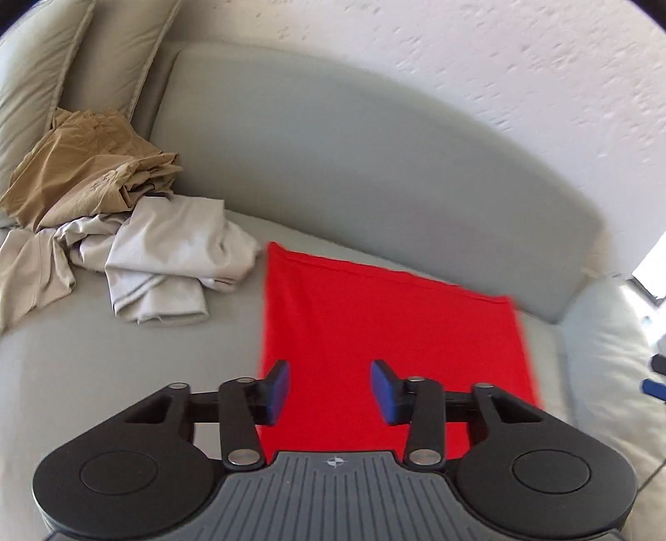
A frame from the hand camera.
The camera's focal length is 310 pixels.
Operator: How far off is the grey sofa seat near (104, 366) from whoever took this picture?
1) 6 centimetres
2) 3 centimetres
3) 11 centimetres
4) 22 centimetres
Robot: 4
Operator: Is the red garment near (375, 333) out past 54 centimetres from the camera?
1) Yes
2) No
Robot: 2
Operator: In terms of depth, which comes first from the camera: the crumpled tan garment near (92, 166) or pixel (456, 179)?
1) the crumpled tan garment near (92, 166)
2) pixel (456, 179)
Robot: 1
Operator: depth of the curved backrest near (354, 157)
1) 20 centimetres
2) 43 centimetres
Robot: 2
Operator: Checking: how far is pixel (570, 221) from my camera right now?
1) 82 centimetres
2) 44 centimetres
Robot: 2
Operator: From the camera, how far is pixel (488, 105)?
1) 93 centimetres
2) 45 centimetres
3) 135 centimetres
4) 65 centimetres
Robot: 2
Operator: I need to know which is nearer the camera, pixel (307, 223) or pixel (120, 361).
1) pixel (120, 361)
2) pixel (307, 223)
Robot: 1
